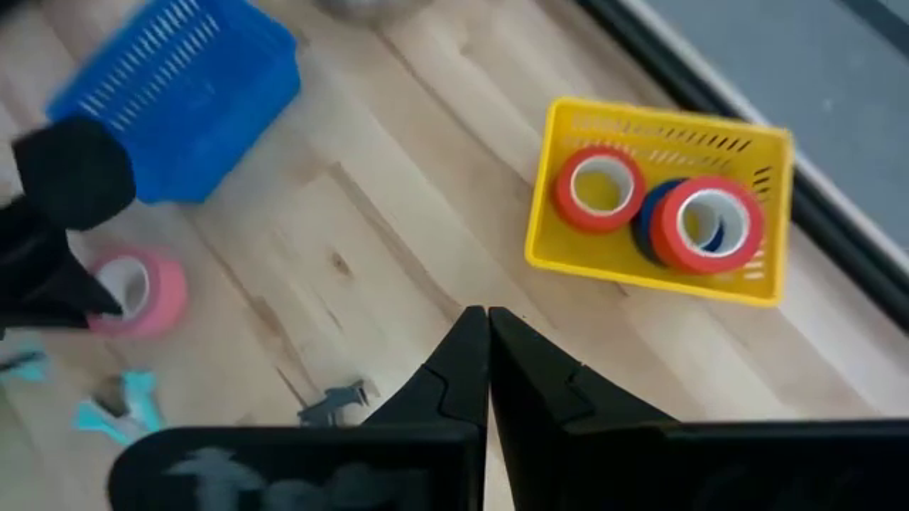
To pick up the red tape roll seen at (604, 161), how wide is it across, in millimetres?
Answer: Close to 59 millimetres.
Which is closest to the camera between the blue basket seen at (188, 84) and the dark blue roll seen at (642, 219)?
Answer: The dark blue roll sits closer.
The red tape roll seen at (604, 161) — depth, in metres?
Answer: 0.30 metres from the camera.
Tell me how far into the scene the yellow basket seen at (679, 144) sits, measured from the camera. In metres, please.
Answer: The depth is 0.32 metres.
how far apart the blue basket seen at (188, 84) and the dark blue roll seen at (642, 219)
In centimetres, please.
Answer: My estimate is 37 centimetres.
